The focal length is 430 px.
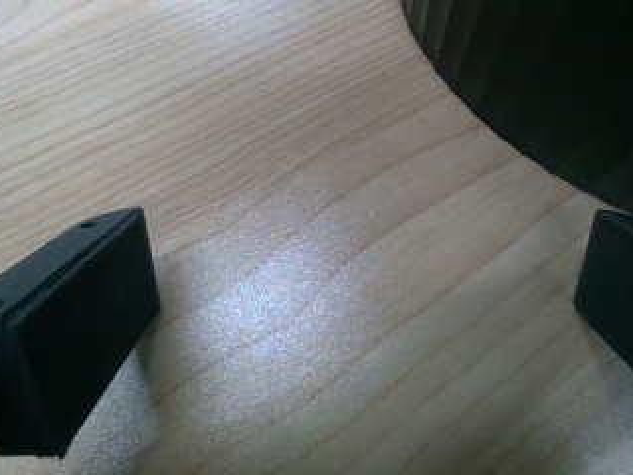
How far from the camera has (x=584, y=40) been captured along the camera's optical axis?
0.074 metres

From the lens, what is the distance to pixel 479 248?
3.89 inches

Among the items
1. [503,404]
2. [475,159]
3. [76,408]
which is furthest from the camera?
[475,159]

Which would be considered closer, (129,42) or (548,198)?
(548,198)

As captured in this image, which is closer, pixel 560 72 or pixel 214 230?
pixel 560 72

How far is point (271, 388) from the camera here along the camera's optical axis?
0.291 feet

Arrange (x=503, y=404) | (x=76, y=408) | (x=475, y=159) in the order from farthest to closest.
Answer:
1. (x=475, y=159)
2. (x=503, y=404)
3. (x=76, y=408)

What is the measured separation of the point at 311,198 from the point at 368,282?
0.025 metres

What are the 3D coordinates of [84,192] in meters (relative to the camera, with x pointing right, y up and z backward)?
(-0.057, 0.011, -0.107)

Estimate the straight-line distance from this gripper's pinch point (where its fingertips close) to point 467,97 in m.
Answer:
0.050

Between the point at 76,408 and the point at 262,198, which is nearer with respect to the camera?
the point at 76,408

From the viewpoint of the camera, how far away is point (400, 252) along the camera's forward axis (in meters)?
0.099

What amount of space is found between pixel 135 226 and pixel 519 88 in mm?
86

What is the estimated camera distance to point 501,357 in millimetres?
89

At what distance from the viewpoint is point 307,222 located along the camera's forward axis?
103 millimetres

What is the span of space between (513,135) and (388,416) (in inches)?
2.93

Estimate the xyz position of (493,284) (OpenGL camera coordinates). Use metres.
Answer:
(0.040, -0.011, -0.095)

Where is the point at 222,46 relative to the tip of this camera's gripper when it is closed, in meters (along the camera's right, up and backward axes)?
(-0.044, 0.062, -0.013)

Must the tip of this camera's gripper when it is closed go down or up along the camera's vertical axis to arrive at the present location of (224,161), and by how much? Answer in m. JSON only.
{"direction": "up", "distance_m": 0.026}

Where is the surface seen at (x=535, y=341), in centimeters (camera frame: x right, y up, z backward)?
(4.8, -2.3, -9.0)

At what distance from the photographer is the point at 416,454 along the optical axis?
83mm

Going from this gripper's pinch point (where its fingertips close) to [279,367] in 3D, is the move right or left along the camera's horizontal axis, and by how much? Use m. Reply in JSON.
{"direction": "left", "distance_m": 0.025}

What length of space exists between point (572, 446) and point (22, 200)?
135 mm

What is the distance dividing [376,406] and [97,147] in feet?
0.305

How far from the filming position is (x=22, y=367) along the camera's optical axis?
56mm

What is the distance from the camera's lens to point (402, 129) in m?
0.112

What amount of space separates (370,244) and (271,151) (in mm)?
35
